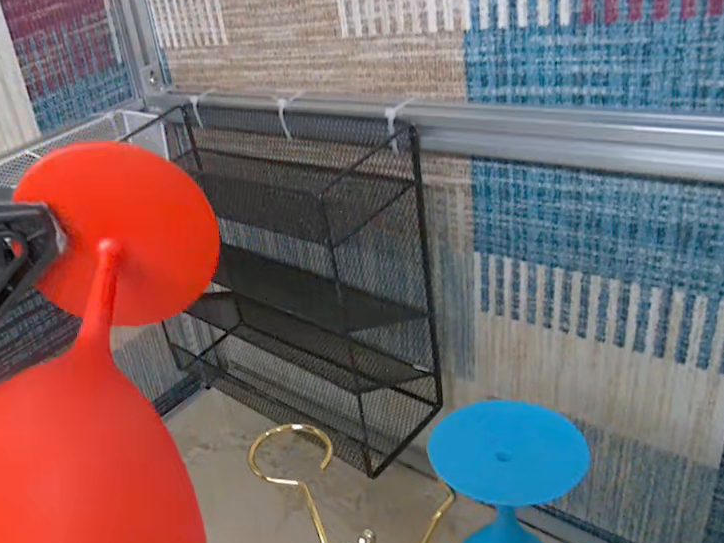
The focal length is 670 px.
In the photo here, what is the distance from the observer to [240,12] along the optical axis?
0.731 meters

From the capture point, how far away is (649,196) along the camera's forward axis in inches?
23.11

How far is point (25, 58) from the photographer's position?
0.734m

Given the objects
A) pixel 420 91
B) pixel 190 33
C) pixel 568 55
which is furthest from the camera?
pixel 190 33

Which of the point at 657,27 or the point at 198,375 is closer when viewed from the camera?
the point at 657,27

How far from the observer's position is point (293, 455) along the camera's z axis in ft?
2.750

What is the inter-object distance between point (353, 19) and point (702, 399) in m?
0.418

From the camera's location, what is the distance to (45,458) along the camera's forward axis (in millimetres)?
115

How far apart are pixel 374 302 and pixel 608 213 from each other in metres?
0.221

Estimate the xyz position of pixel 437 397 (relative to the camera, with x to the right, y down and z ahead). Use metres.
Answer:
(0.072, 0.128, 0.756)

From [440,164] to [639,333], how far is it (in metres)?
0.213

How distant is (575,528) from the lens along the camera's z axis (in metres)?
0.743

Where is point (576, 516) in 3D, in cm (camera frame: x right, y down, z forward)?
(20.7, 23.7, 75.0)

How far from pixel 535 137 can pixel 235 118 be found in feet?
1.070

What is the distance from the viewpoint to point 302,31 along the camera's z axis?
0.697m

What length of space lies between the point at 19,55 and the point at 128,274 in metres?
0.608

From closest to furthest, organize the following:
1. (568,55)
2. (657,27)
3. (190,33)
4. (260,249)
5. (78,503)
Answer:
(78,503)
(657,27)
(568,55)
(190,33)
(260,249)

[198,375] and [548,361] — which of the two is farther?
[198,375]

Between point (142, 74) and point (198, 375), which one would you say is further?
point (198, 375)

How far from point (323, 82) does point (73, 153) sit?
0.495 meters

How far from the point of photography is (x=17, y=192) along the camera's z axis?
0.753ft

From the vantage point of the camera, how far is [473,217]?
2.244ft

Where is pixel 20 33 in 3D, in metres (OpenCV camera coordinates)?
(-0.385, -0.256, 0.724)
